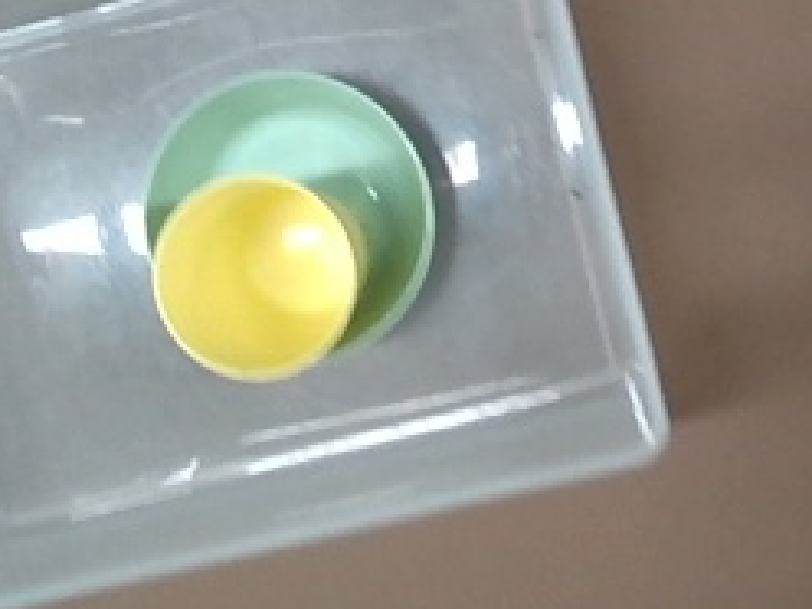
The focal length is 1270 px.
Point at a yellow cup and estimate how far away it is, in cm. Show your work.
Location: (253, 270)
Endpoints: (183, 203), (329, 348)
Span in pixels = sqrt((329 - 183)**2 + (348 - 203)**2) = 206 px
True span ~ 8.4 cm
Distance from the camera = focal length * true span / span in pixels = 1270 * 8.4 / 206 = 51.8 cm
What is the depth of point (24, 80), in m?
0.560
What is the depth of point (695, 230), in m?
0.557
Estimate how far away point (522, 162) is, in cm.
55.7
